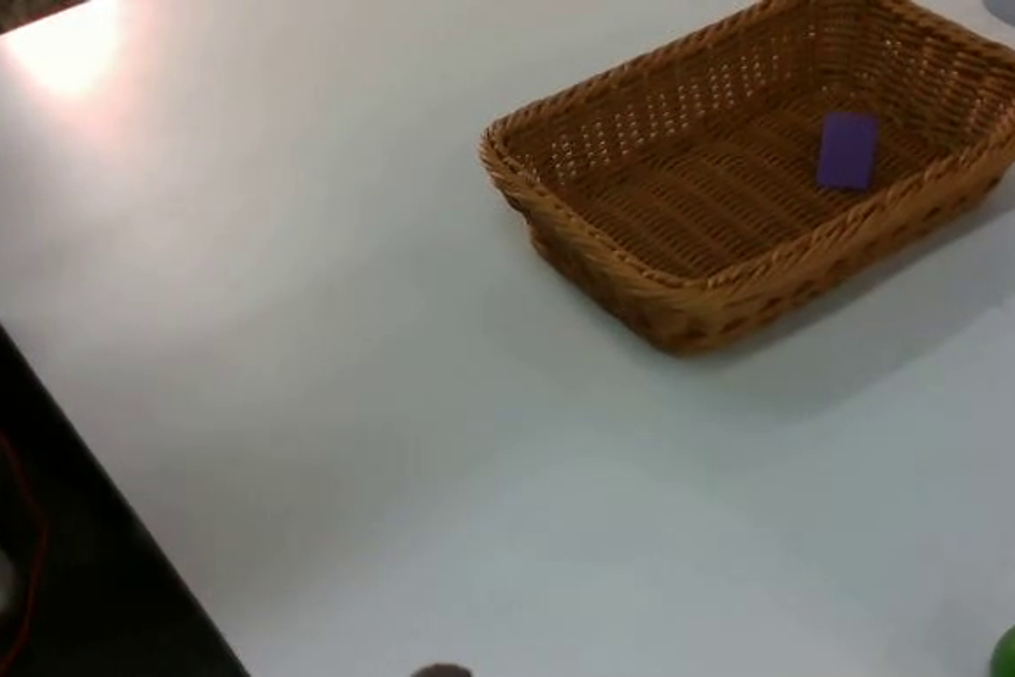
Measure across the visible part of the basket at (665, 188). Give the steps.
Real size ≈ 28.7 cm
Edge pixels: (551, 262), (992, 42)
Size in the image = √((992 − 551)² + (262 − 42)²) = 493 px
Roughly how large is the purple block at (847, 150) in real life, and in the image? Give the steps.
Real size ≈ 4.1 cm
Edge pixels: (843, 186), (853, 112)
Size in the image = √((853 − 843)² + (186 − 112)²) = 75 px
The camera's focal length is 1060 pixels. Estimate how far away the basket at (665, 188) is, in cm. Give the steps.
Distance = focal length × real size ÷ size in the image = 1060 × 28.7 ÷ 493 = 61.7 cm
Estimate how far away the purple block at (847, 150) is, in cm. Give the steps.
Distance = focal length × real size ÷ size in the image = 1060 × 4.1 ÷ 75 = 57.9 cm
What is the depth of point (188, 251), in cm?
64.0
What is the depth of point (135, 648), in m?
1.306
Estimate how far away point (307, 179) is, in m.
0.682
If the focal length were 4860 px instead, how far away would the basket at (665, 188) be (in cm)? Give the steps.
Distance = focal length × real size ÷ size in the image = 4860 × 28.7 ÷ 493 = 282.9 cm
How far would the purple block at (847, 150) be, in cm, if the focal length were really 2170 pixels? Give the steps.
Distance = focal length × real size ÷ size in the image = 2170 × 4.1 ÷ 75 = 118.6 cm
